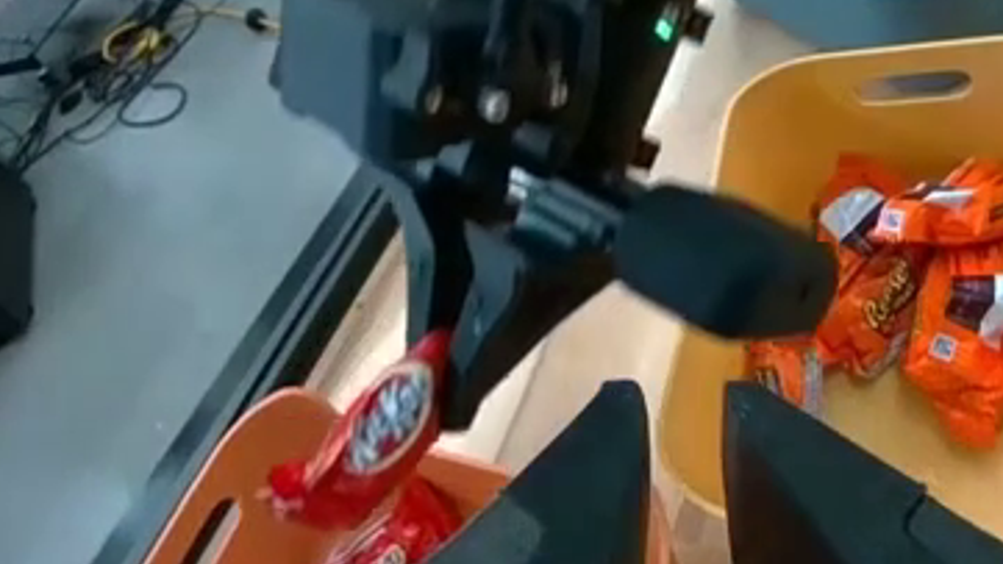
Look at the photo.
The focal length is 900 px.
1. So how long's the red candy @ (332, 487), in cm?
Estimated 5.6 centimeters.
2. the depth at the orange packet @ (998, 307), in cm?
The camera is 32.1 centimeters from the orange packet @ (998, 307).
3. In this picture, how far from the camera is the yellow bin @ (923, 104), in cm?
Looks like 37.7 centimeters.
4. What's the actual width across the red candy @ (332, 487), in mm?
Close to 26 millimeters.
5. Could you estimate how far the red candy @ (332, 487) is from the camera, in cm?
About 25.9 centimeters from the camera.
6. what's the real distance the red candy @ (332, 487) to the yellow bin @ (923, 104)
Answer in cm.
They're about 27.7 centimeters apart.
